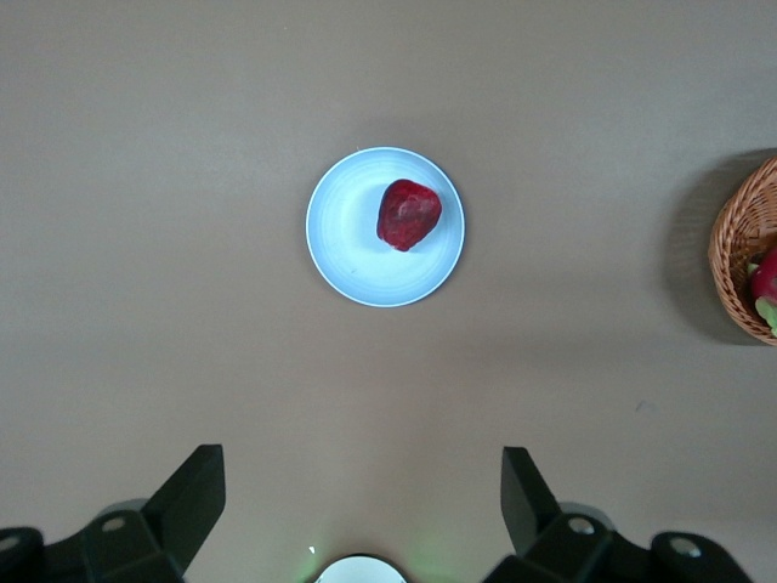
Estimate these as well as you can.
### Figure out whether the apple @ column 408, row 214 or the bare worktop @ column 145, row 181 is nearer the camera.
The apple

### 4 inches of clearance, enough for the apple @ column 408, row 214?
Yes

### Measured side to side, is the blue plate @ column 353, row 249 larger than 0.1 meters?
Yes

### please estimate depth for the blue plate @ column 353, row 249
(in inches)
24.3 inches

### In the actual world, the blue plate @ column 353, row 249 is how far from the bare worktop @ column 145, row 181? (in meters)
0.289 meters

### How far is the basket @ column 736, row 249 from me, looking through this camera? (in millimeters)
568 millimeters

